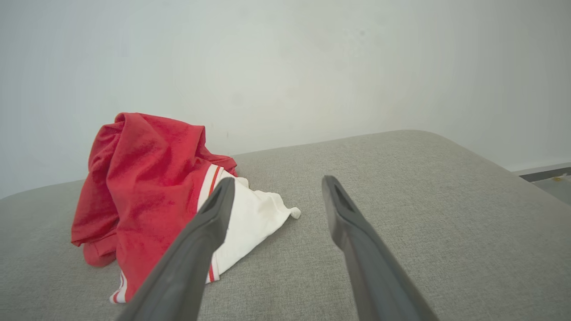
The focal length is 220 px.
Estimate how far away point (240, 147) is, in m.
0.650
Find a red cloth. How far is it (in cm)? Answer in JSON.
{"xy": [151, 158], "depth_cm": 23.9}
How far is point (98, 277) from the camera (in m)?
0.230
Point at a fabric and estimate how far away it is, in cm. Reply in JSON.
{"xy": [470, 226], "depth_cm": 22.6}
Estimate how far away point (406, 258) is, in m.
0.205
